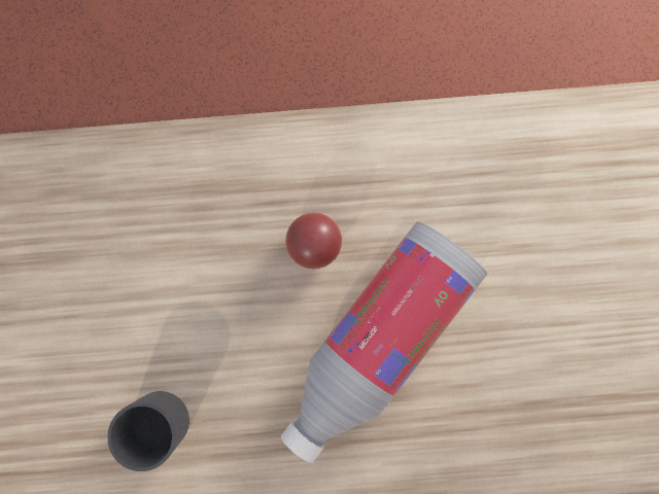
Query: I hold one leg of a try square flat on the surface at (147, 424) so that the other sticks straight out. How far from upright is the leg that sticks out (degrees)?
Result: ~0°
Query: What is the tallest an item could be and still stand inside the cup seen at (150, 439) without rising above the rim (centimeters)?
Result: ~4.5 centimetres
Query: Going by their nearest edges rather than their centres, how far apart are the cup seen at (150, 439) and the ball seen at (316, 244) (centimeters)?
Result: ~14.0 centimetres
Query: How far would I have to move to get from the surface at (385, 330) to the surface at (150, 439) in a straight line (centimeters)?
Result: ~20.8 centimetres
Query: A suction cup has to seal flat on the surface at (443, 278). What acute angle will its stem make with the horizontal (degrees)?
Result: ~82°
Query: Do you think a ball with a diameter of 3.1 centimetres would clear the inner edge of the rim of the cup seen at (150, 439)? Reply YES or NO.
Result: YES
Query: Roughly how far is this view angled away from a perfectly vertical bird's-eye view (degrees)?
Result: ~2°
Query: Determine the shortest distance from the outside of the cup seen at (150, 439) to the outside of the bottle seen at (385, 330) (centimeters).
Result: ~7.4 centimetres
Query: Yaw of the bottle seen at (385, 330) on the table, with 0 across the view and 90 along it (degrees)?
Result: ~52°
